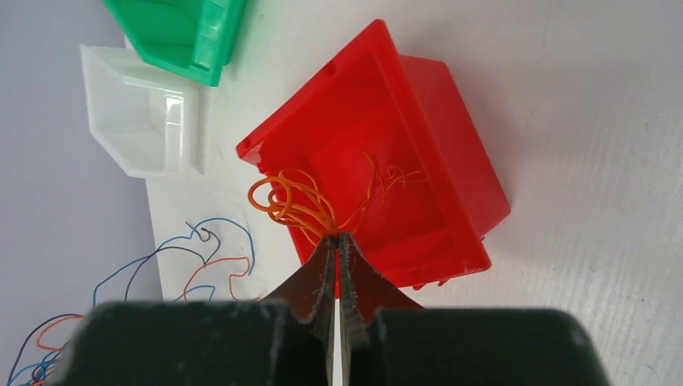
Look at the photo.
Operator: Let me know the depth of the spot at pixel (271, 268). In centimeters, please. Digits only.
Robot: 38.0
Operator: What's the camera's distance to the spot at pixel (219, 111)? In centimeters, please. Digits only.
Robot: 38.4
Operator: Find which of the spot at pixel (320, 275) and the spot at pixel (75, 153) lies farther from the camera.
Robot: spot at pixel (75, 153)
Operator: Report the depth difference of the spot at pixel (114, 252) with respect to the spot at pixel (455, 221). In centimeters, please. Digits only.
Robot: 49.6
Operator: What's the range from the camera to the spot at pixel (34, 244)? In centimeters, please. Digits only.
Robot: 55.1
